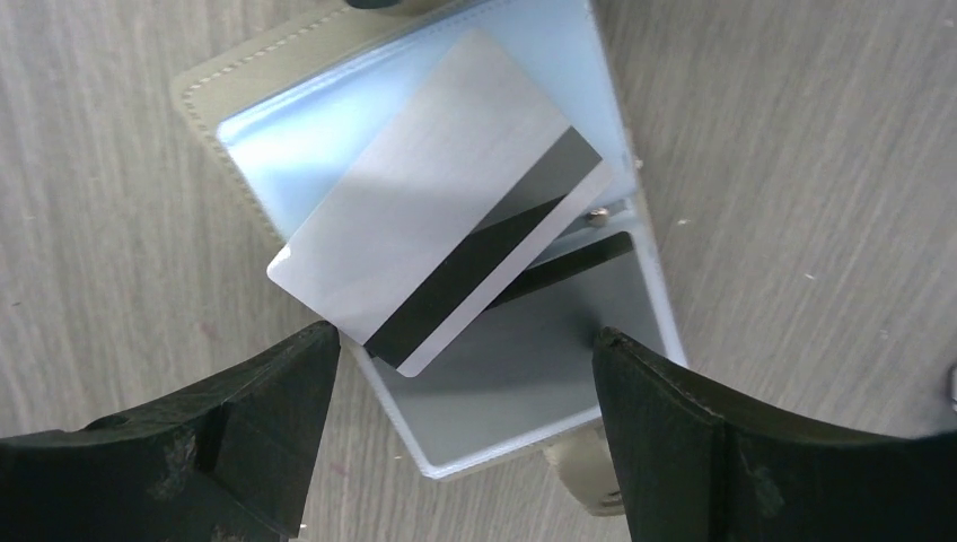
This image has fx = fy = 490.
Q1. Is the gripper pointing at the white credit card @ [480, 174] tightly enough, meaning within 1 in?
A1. No

